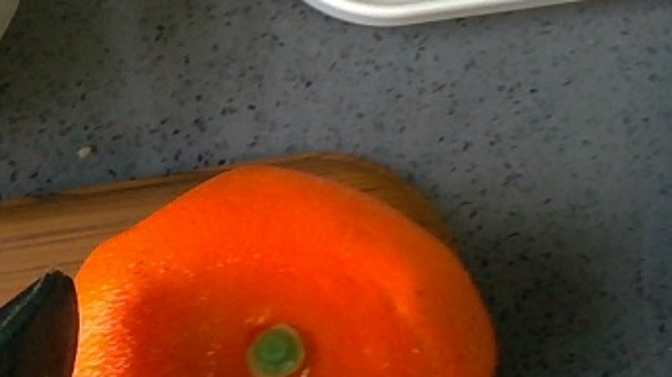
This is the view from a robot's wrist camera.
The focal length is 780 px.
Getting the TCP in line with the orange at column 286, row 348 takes 0.013 m left and 0.009 m down.
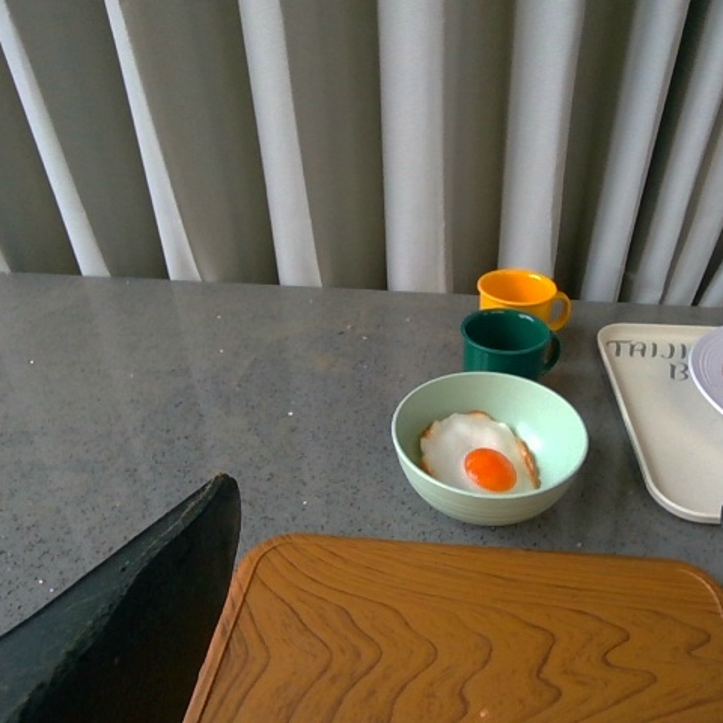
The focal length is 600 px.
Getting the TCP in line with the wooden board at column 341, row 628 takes 0.052 m left and 0.212 m down.
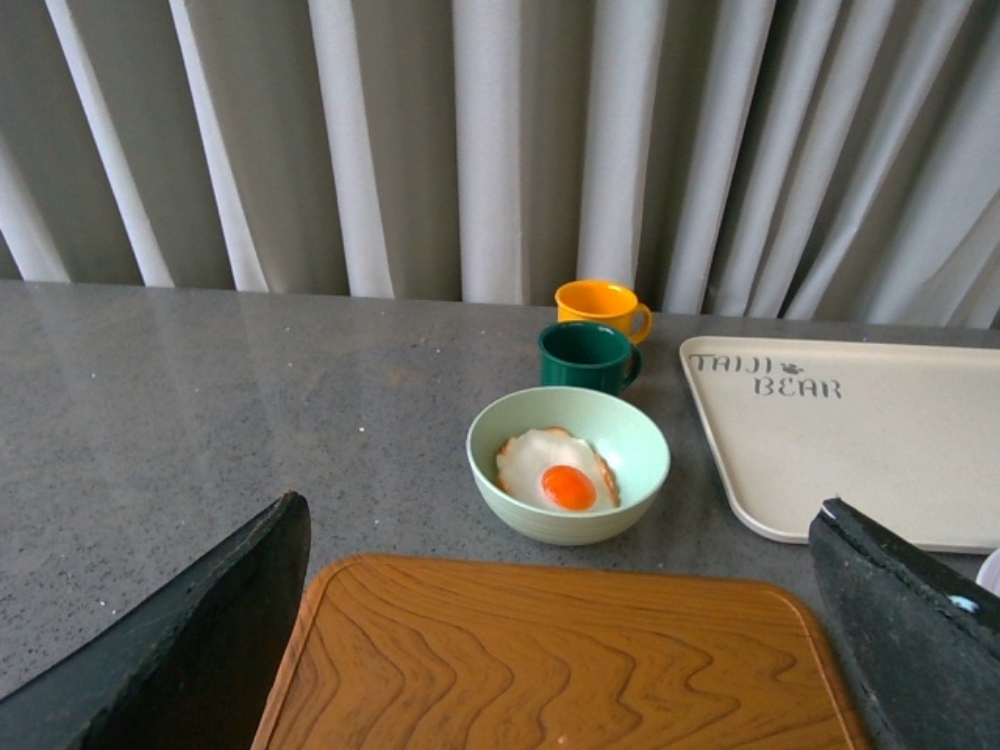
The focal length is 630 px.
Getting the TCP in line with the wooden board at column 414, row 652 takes 0.052 m left and 0.212 m down.
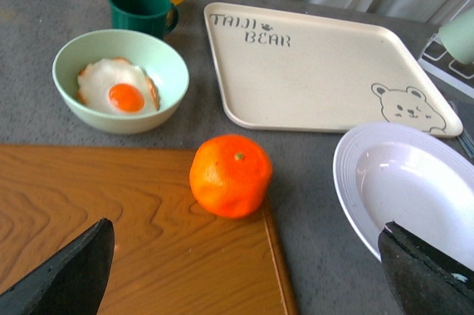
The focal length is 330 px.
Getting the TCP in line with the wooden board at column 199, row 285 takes 0.021 m left and 0.150 m down.
